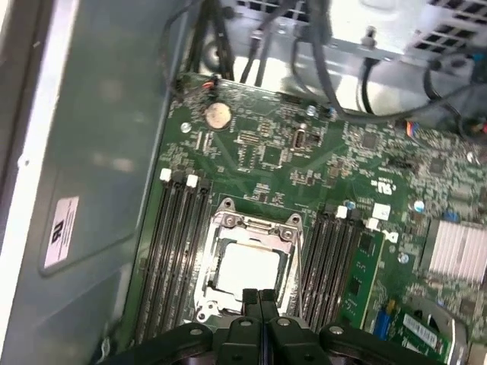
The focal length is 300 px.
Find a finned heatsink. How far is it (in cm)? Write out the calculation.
Position in the image: (456, 247)
Endpoints: (455, 277), (467, 226)
Span in pixels = sqrt((467 - 455)^2 + (277 - 226)^2) = 52 px
Actual span ≈ 4.2 cm
Depth = focal length * actual span / span in pixels = 300 * 4.2 / 52 = 24.2 cm
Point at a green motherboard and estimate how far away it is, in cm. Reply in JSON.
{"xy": [265, 151], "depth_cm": 24.1}
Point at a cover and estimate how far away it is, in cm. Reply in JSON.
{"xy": [255, 223], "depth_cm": 23.6}
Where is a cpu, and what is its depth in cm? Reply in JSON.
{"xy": [247, 267], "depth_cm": 23.4}
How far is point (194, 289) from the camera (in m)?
0.242
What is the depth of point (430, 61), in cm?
25.4
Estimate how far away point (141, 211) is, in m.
0.234
